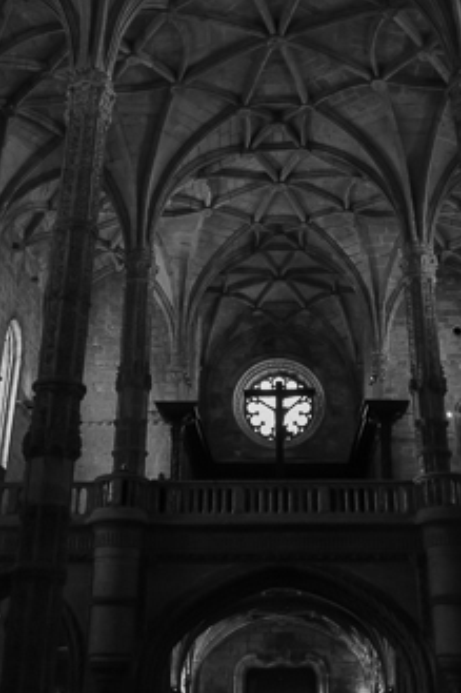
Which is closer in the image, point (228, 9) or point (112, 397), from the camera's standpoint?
point (228, 9)

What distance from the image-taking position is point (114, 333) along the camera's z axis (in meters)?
37.8

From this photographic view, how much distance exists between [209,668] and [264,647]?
2.24 m

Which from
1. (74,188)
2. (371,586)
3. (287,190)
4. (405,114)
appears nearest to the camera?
(74,188)

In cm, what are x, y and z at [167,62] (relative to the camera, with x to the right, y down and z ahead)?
(-188, -834, 2673)

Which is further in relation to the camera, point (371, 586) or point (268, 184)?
point (268, 184)

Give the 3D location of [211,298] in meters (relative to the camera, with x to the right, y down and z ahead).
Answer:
(-0.80, -2.09, 39.83)

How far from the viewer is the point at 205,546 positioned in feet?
79.1

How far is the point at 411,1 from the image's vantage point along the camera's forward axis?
22745mm

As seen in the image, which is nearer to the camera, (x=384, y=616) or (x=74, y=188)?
(x=74, y=188)

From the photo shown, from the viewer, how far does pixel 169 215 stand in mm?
34398

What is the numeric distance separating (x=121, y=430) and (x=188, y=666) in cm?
1433

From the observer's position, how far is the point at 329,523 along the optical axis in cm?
2407

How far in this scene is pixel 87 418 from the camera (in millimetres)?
36674

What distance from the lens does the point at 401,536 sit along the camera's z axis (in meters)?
23.9

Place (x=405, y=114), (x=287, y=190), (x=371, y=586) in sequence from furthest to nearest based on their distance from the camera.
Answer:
(x=287, y=190)
(x=405, y=114)
(x=371, y=586)

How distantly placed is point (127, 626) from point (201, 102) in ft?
49.5

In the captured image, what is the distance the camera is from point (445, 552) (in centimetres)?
2283

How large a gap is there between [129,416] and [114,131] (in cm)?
894

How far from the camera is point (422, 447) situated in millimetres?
25060

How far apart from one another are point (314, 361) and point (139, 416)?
16.3 m

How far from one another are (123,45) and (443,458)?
46.5 ft

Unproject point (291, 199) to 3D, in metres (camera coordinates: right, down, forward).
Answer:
(2.30, -5.55, 34.76)
